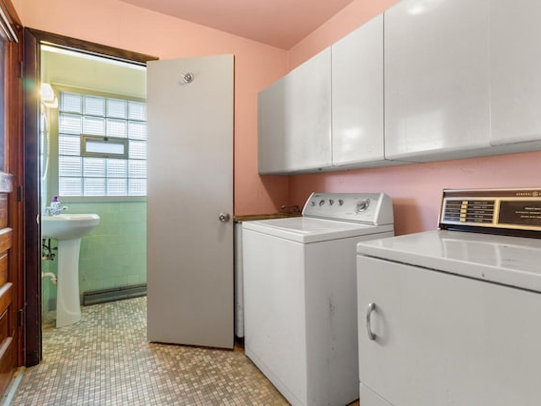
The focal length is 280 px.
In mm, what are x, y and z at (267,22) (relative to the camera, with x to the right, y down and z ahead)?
(-23, -1406, 2202)

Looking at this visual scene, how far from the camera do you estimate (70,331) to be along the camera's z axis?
223cm

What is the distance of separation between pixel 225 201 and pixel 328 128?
87cm

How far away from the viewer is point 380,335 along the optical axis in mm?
996

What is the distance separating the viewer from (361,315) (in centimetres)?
107

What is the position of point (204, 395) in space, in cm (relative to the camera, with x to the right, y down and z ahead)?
(-35, 104, 152)

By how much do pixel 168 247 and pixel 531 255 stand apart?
194 centimetres

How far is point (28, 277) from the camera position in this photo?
69.2 inches

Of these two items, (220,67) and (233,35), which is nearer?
(220,67)

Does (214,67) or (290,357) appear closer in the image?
(290,357)

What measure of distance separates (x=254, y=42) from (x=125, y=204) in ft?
6.82

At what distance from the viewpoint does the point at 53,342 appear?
2043 millimetres

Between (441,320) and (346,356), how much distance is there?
725 mm

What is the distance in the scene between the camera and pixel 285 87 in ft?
6.72

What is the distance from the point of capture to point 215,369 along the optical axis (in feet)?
5.78

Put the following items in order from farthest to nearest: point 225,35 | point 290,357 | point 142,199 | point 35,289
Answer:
point 142,199, point 225,35, point 35,289, point 290,357

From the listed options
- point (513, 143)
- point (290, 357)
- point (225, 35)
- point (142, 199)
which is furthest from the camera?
point (142, 199)

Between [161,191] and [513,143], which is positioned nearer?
[513,143]

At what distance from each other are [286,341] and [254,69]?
7.05ft

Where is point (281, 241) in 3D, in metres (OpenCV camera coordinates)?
(0.06, 0.20, 1.46)

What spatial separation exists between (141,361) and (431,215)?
197 cm

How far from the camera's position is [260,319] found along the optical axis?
1686mm

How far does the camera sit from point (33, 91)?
1.73 metres
